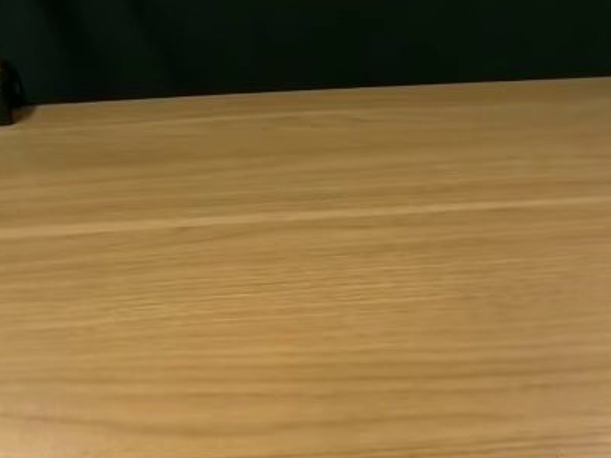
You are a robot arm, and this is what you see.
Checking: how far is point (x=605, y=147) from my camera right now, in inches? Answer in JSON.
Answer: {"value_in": 20.0}
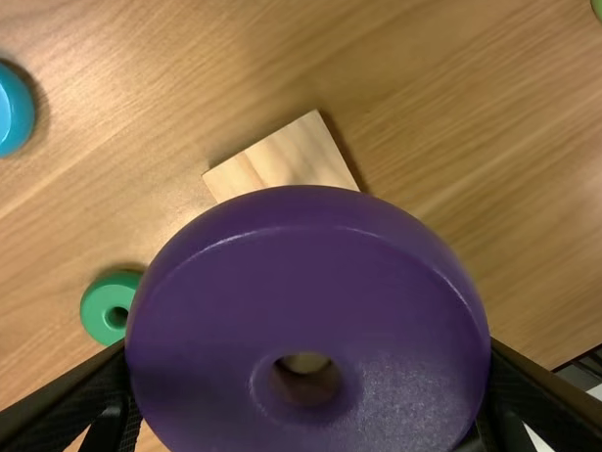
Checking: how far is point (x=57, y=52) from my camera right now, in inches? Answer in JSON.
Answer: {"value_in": 9.2}
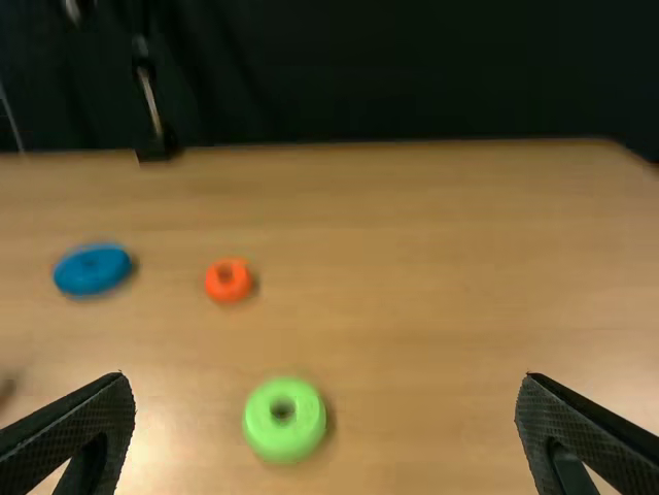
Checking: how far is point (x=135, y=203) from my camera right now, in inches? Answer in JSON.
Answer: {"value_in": 19.5}
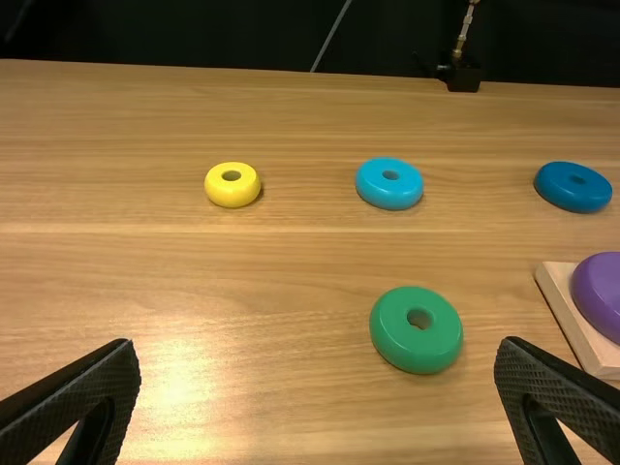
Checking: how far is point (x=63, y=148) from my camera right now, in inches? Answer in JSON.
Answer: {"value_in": 14.8}
